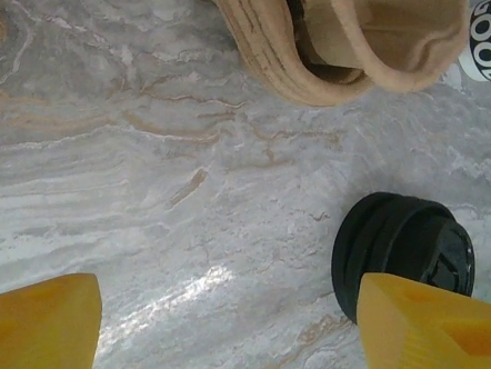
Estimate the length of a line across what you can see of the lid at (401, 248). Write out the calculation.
Actual size: about 8.4 cm
Edges: (331, 265), (467, 233)
Size in pixels = sqrt((467 - 331)^2 + (265 - 233)^2) = 140 px
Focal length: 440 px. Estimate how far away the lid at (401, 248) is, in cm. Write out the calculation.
Depth = focal length * actual size / size in pixels = 440 * 8.4 / 140 = 26.4 cm
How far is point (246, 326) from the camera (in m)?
0.23
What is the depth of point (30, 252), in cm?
18.3
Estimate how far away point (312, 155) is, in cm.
26.3
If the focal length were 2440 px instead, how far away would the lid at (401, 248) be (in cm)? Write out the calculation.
Depth = focal length * actual size / size in pixels = 2440 * 8.4 / 140 = 146.4 cm
